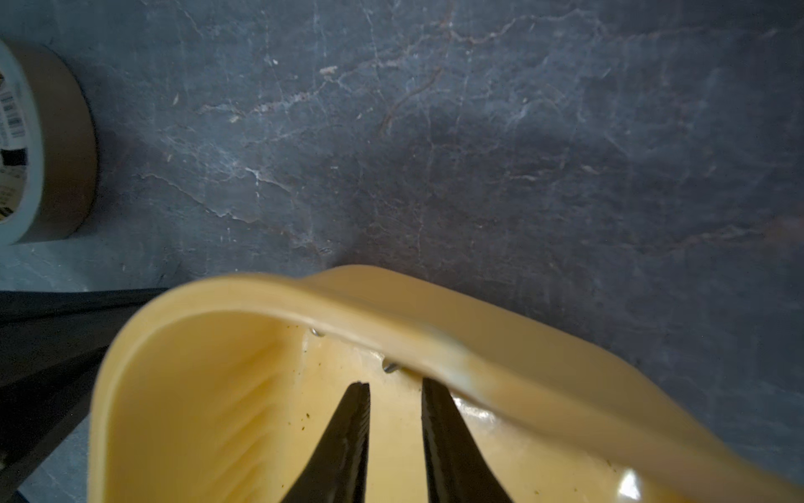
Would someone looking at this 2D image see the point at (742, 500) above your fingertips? No.
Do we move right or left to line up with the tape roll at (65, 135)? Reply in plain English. In this image, the tape roll at (65, 135) sits on the gripper's left.
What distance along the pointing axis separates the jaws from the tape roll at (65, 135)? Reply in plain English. Ignoring sideways offset, the tape roll at (65, 135) is ahead of the fingertips along the gripper's pointing direction by 85 mm.
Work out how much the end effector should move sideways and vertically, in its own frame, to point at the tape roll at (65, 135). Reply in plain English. The alignment correction needed for the tape roll at (65, 135) in the tool frame is 168 mm to the left and 70 mm up.
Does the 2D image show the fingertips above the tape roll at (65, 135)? No.
